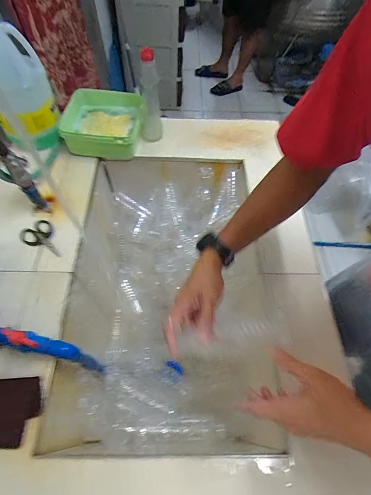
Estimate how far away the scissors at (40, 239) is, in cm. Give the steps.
Opposite edges: (19, 237), (59, 252)
Actual size parallel to the image plane ≈ 9.4 cm
Size in pixels = √((59 - 19)² + (252 - 237)²) = 43 px
Focal length ≈ 280 px
Distance from the camera = focal length × actual size / size in pixels = 280 × 9.4 / 43 = 61.2 cm
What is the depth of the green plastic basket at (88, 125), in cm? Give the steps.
Opposite edges: (58, 124), (142, 124)
Actual size parallel to the image plane ≈ 22.9 cm
Size in pixels = 142 - 58 = 84 px
Distance from the camera = focal length × actual size / size in pixels = 280 × 22.9 / 84 = 76.3 cm
